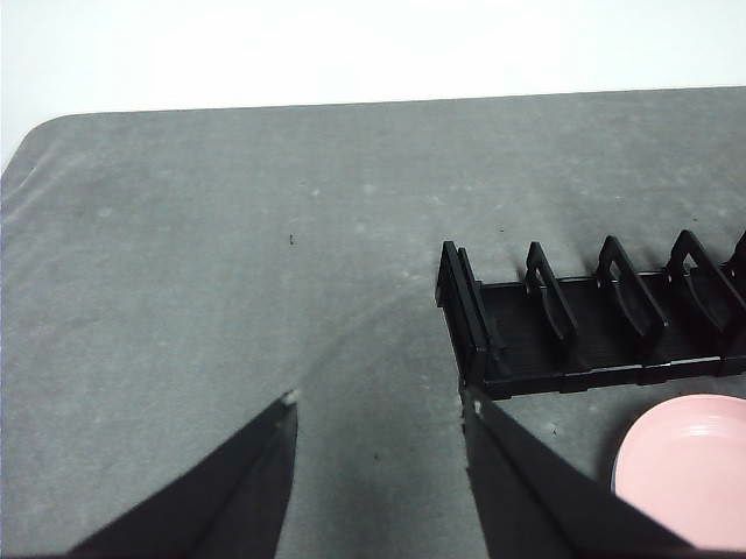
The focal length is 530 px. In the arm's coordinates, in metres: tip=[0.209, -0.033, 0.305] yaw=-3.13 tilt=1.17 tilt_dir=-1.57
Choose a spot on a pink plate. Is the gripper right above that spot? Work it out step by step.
Pink plate: at (680, 468)
Spot straight below the gripper: below the image
Error right in the image ≈ 0.224 m
Error up in the image ≈ 0.122 m
Image right, in the arm's axes = (cos(yaw), sin(yaw)) = (cos(-3.13), sin(-3.13)) = (-1.000, -0.012)
Image up, in the arm's axes = (-sin(yaw), cos(yaw)) = (0.012, -1.000)
Move = error right × image right + error up × image up = 0.224 × (-1.000, -0.012) + 0.122 × (0.012, -1.000) = (-0.223, -0.125) m
New position = tip + move = (0.209, -0.033) + (-0.223, -0.125) = (-0.014, -0.158) m
Length of the move = √((-0.223)² + (-0.125)²) = 0.256 m
Lined up (within 0.02 m)? 0.256 ≥ 0.02, so no
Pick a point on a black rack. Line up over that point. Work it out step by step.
Black rack: at (620, 325)
Spot straight below the gripper: below the image
Error right in the image ≈ 0.216 m
Error up in the image ≈ 0.250 m
Image right, in the arm's axes = (cos(yaw), sin(yaw)) = (cos(-3.13), sin(-3.13)) = (-1.000, -0.012)
Image up, in the arm's axes = (-sin(yaw), cos(yaw)) = (0.012, -1.000)
Move = error right × image right + error up × image up = 0.216 × (-1.000, -0.012) + 0.250 × (0.012, -1.000) = (-0.213, -0.253) m
New position = tip + move = (0.209, -0.033) + (-0.213, -0.253) = (-0.004, -0.286) m
Length of the move = √((-0.213)² + (-0.253)²) = 0.331 m
Lined up before the move (within 0.02 m)? 0.331 ≥ 0.02, so no
